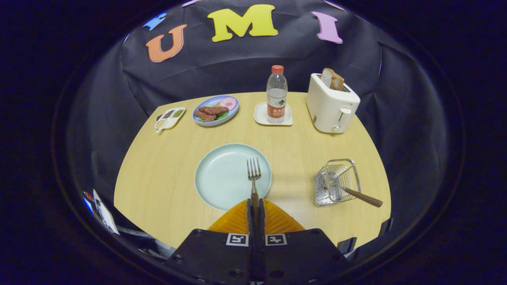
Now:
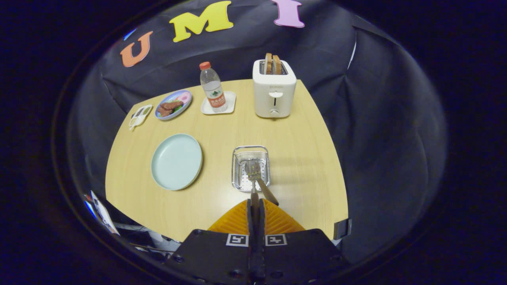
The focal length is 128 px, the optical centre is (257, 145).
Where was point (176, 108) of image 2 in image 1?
[221, 114]
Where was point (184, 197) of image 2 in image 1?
hidden
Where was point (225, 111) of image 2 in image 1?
[283, 123]
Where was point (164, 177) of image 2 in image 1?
[212, 194]
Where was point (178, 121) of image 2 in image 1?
[225, 128]
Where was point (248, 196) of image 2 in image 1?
[320, 210]
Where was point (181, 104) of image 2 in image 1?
[227, 110]
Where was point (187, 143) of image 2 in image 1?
[246, 155]
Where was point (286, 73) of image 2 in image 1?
[347, 90]
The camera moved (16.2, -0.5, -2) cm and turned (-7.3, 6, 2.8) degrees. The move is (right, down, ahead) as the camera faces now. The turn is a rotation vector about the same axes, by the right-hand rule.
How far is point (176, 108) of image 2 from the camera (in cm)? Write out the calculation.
Match in image 1: (221, 114)
Lens distortion: too large to triangulate
Depth by eye ~ 47.5 cm
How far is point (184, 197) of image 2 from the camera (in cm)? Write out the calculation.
Match in image 1: hidden, so can't triangulate
Depth by eye ~ 30.1 cm
